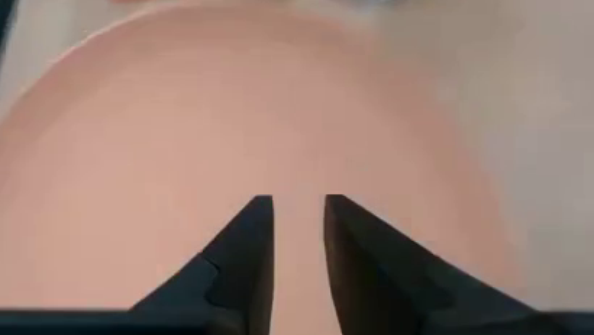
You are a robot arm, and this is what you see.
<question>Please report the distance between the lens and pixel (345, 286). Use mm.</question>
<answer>91 millimeters.</answer>
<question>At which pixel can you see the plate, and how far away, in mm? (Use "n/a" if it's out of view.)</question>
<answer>(220, 116), 240 millimeters</answer>
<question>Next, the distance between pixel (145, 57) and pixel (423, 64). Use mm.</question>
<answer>150 millimeters.</answer>
